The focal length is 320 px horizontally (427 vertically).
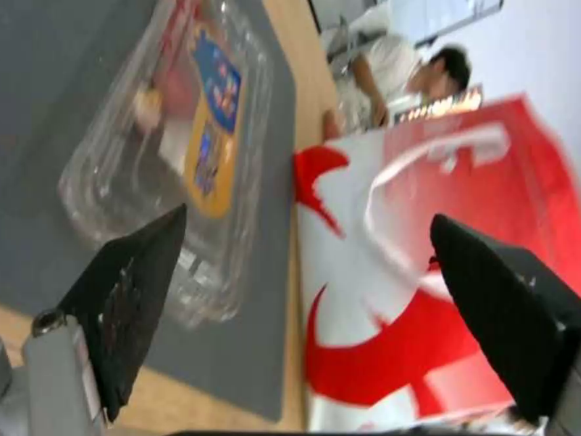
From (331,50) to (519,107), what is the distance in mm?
2093

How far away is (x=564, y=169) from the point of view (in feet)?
0.83

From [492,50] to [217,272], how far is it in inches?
133.00

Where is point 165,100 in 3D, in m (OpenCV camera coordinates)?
(-0.091, -0.064, 0.230)

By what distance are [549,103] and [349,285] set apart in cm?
360.4

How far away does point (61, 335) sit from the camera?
6.7cm

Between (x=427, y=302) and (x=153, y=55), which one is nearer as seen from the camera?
(x=153, y=55)

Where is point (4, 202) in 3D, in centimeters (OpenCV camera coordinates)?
(-12.2, -0.5, 13.1)

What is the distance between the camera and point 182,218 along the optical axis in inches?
4.83

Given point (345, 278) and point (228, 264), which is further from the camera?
point (345, 278)

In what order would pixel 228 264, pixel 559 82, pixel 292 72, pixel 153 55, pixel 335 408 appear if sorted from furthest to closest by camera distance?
pixel 559 82 → pixel 292 72 → pixel 335 408 → pixel 228 264 → pixel 153 55

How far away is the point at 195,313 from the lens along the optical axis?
227mm

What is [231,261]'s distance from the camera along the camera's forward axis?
27.6cm

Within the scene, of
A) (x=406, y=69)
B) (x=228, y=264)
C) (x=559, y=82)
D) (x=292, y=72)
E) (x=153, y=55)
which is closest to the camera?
(x=153, y=55)

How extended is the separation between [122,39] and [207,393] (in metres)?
0.19

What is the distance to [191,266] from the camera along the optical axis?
0.753 feet

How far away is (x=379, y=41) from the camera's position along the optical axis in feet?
6.54

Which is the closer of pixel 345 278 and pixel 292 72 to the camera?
pixel 345 278

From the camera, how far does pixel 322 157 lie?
413 mm

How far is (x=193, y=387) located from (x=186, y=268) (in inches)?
2.42

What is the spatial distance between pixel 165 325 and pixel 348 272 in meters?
0.19

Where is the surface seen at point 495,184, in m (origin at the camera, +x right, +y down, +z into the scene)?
(0.175, -0.021, 0.275)

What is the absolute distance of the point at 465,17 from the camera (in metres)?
2.84
